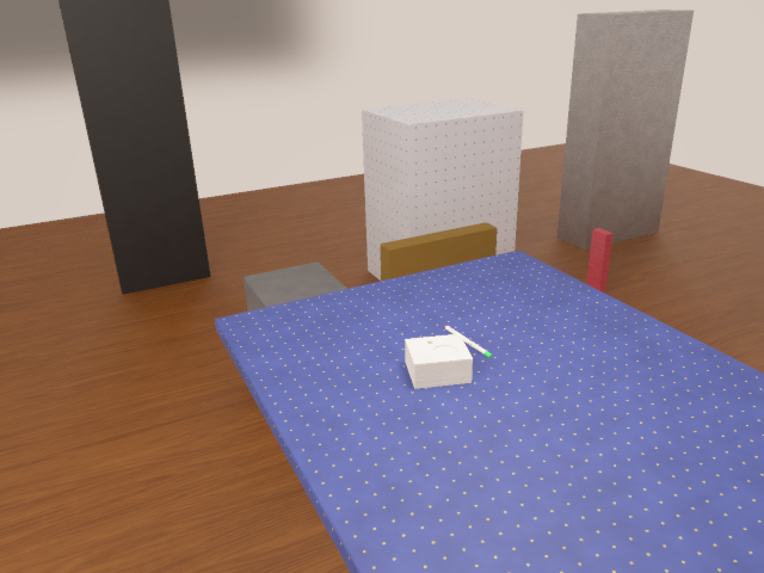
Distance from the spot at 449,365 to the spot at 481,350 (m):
0.122
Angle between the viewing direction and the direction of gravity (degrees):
66
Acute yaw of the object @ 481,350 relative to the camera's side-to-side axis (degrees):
59
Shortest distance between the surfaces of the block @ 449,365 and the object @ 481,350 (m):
0.039
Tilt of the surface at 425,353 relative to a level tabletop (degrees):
0
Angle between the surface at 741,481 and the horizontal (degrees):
0
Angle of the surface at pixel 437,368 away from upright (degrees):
2
